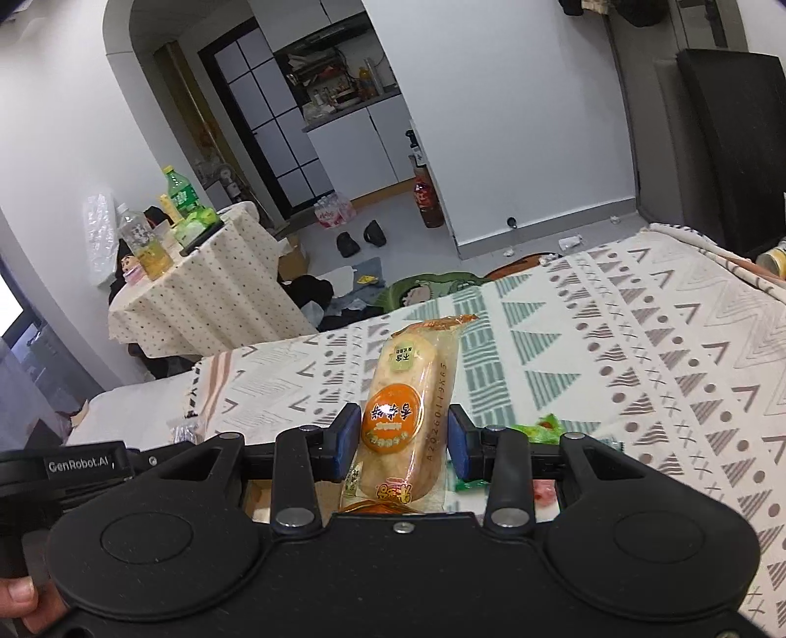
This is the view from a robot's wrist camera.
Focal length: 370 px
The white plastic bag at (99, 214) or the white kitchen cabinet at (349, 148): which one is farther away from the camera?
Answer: The white kitchen cabinet
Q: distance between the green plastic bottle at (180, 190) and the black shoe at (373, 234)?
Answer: 126.7 cm
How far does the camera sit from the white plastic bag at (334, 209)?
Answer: 255.0 cm
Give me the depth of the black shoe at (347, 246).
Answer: 213.1 cm
